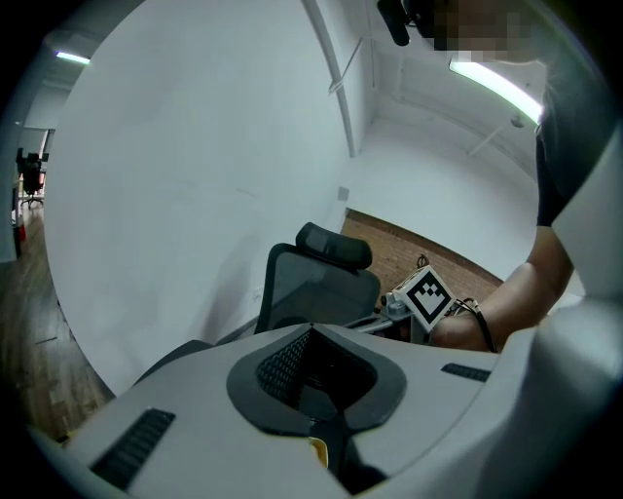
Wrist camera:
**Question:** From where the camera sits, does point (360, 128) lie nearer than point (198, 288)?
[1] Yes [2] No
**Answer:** [2] No

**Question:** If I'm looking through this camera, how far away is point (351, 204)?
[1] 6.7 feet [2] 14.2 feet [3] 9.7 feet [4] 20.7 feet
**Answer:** [1] 6.7 feet

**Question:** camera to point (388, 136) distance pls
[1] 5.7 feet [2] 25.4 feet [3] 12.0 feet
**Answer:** [1] 5.7 feet

